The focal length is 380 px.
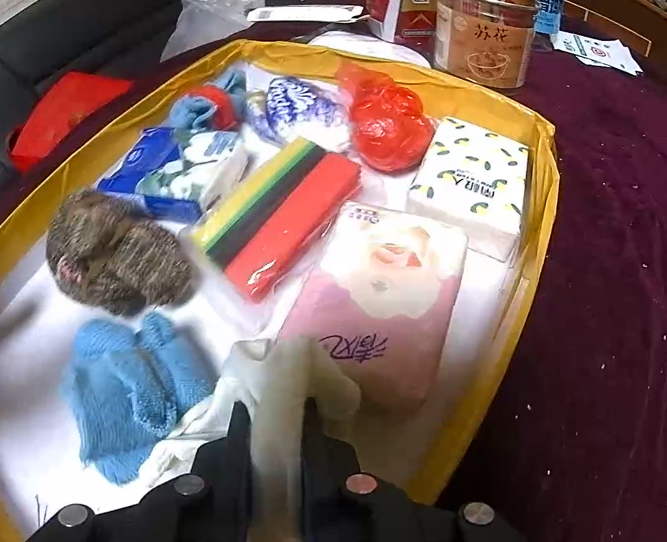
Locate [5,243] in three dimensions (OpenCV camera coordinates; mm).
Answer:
(-179, -21, 154)

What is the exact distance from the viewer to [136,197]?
17.4 centimetres

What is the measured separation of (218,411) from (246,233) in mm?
82

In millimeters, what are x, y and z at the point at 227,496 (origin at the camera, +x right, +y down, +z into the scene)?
(-21, 47, 68)

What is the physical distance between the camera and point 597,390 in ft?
0.439

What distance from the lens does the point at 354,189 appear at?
0.176m

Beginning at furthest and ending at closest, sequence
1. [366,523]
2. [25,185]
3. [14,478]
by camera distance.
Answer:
[25,185], [14,478], [366,523]

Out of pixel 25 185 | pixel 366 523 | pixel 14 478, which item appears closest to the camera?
pixel 366 523

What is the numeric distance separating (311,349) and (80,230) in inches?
4.24

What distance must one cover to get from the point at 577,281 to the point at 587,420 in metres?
0.069

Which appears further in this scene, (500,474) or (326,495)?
(500,474)

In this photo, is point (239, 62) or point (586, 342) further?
point (239, 62)

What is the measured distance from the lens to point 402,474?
4.67 inches

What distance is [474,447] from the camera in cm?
12.5

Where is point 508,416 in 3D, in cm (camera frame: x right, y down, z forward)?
(7.1, 5.4, 13.1)

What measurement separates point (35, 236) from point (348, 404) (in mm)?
197

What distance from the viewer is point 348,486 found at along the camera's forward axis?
0.071m

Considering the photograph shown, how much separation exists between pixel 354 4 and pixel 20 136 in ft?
2.525

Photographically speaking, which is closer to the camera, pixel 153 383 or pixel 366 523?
pixel 366 523

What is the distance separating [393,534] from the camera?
5.8 cm

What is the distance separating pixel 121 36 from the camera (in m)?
0.822

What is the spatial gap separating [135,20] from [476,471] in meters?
1.249

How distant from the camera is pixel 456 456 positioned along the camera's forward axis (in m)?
0.087
